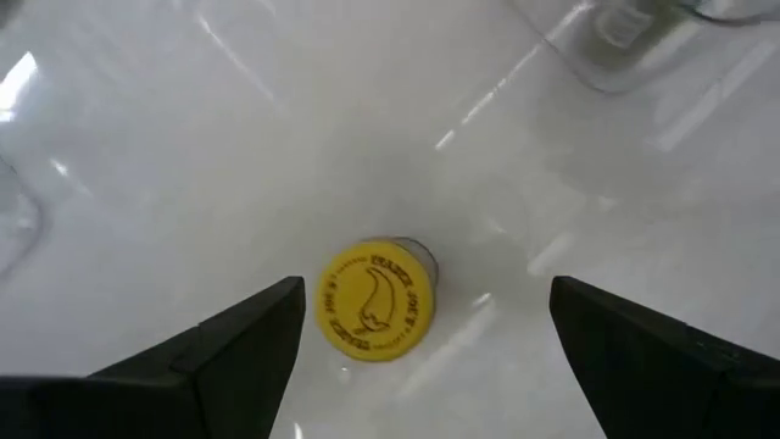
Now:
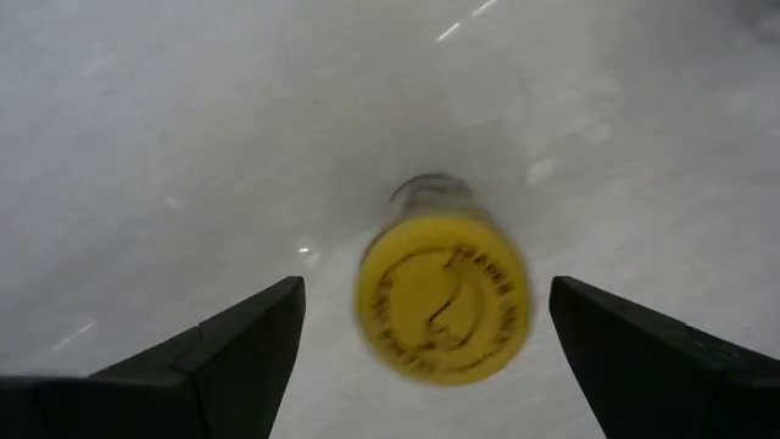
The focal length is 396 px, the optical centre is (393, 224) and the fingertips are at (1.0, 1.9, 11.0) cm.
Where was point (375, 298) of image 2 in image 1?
[325, 295]
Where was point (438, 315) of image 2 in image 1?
[366, 306]
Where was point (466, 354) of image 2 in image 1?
[388, 333]
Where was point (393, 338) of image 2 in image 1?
[338, 325]
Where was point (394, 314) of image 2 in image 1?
[338, 307]
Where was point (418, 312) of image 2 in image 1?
[353, 305]
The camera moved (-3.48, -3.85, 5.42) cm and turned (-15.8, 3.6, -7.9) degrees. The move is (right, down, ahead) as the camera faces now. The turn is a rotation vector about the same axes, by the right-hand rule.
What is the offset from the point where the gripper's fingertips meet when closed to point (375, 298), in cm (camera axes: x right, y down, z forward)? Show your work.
In image 1: (325, 295)
Lens distortion: small
Without the rotation = (325, 295) rotated by (15.8, -3.6, 7.9) degrees = (298, 174)
Shift in y = 174 − 298 = -124 px
Pixels from centre = 174 − 224 = -50 px
Depth = (focal length × move down − pixels from centre × move ahead) / shift = (396 × (-3.85) − (-50) × 5.42) / (-124) = (-1524.6 − (-271)) / (-124) = -1253.6 / (-124) = 10.1 cm
Right of the camera = (x − centre x) × depth / focal length = (375 − 393) × 10.1 / 396 = -0.5 cm
Down from the camera = (y − centre y) × depth / focal length = (298 − 224) × 10.1 / 396 = 1.9 cm
Offset = (right, down, depth) − fingertips = (-0.5, 1.9, 10.1) − (1.0, 1.9, 11.0) = (-1.5, 0.0, -0.9) cm
Between the fingers? yes
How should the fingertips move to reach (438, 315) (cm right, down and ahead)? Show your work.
In image 1: (366, 306)
Lens distortion: small
Without the rotation = (366, 306) rotated by (15.8, -3.6, 7.9) degrees = (338, 190)
Shift in y = 190 − 315 = -125 px
Pixels from centre = 190 − 224 = -34 px
Depth = (focal length × move down − pixels from centre × move ahead) / shift = (396 × (-3.85) − (-34) × 5.42) / (-125) = (-1524.6 − (-184.28)) / (-125) = -1340.32 / (-125) = 10.7 cm
Right of the camera = (x − centre x) × depth / focal length = (438 − 393) × 10.7 / 396 = 1.2 cm
Down from the camera = (y − centre y) × depth / focal length = (315 − 224) × 10.7 / 396 = 2.5 cm
Offset = (right, down, depth) − fingertips = (1.2, 2.5, 10.7) − (1.0, 1.9, 11.0) = (0.2, 0.6, -0.3) cm
Between the fingers? yes
